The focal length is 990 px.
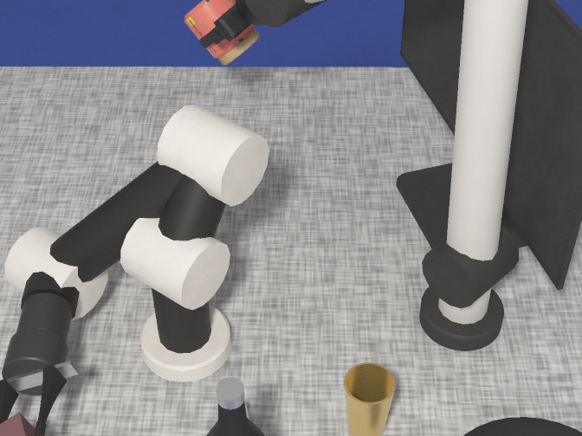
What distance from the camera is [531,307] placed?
60.03 inches

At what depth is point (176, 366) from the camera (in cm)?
140.4

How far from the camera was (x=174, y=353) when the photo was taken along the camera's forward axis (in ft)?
4.66

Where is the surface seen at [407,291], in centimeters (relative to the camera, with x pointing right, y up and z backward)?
(18.2, -11.4, -155.0)

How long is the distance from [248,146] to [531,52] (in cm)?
39.8

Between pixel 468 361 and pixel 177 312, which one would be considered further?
pixel 468 361

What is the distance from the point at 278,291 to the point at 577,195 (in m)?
0.49

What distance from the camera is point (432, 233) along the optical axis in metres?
1.63

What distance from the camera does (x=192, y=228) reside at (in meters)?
1.29

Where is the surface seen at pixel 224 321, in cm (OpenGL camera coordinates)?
(-9.8, -15.3, -146.3)

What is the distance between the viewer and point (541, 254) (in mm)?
1413

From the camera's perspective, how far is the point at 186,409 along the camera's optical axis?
139.3 cm

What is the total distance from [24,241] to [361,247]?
53.7 centimetres

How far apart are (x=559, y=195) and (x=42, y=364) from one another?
713mm

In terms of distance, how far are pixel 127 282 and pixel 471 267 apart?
0.55 meters

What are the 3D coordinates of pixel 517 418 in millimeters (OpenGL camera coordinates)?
(308, -272, -1351)

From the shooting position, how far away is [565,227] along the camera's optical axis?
4.356 ft

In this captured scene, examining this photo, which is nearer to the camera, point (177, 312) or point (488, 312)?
point (177, 312)

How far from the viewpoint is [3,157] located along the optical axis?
1.79m

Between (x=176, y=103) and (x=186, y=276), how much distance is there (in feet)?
2.28
